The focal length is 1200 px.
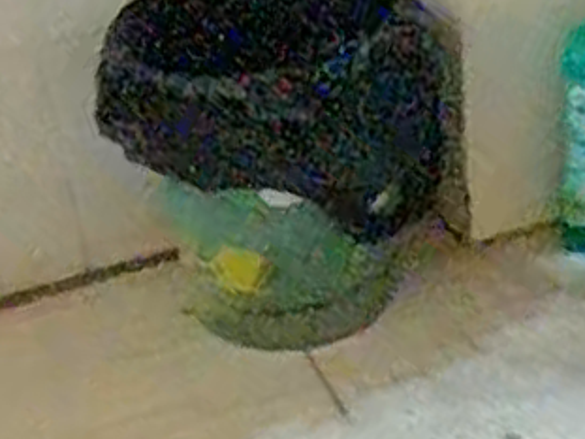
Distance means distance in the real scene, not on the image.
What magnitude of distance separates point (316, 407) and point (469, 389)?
0.118 meters

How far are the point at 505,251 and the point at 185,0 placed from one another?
34.9 cm

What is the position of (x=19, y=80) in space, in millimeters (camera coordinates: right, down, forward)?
(-235, -120, 1035)

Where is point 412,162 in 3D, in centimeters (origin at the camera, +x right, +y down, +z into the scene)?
(10.2, -4.8, 101.7)

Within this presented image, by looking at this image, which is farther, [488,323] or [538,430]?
[488,323]

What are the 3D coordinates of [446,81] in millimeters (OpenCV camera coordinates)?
(131, -117, 1022)

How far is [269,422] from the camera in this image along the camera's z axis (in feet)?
2.989

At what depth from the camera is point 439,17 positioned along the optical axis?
1012 millimetres

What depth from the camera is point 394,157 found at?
1.016m

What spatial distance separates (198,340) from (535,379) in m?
0.277

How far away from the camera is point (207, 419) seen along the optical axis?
925 mm

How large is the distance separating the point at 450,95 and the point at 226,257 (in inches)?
9.26

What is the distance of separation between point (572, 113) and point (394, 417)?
0.942 feet

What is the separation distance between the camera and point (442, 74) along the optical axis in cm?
102.1

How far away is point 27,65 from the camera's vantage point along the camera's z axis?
102.7cm

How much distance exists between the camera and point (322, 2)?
38.96 inches

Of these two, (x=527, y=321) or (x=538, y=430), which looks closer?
(x=538, y=430)

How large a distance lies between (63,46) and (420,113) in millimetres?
312

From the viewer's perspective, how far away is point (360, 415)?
2.983ft

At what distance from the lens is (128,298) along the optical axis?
1.056 meters

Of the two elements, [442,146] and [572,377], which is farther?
[442,146]
